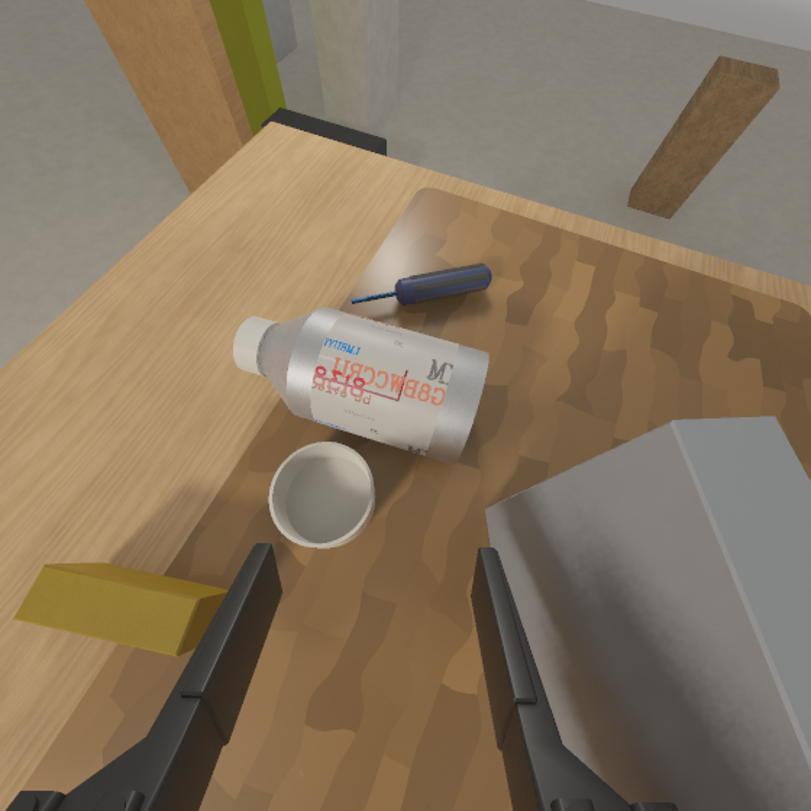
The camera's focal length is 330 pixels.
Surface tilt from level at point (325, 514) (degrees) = 0
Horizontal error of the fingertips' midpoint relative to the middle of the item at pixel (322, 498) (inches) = 1.7
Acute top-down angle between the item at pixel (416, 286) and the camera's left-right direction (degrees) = 16
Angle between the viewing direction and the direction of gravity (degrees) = 24
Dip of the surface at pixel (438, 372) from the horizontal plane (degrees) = 4
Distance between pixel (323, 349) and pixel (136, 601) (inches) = 4.9
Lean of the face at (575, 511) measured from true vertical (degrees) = 0
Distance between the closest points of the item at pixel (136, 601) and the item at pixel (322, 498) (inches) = 1.4
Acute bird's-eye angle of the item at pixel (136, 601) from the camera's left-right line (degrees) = 11
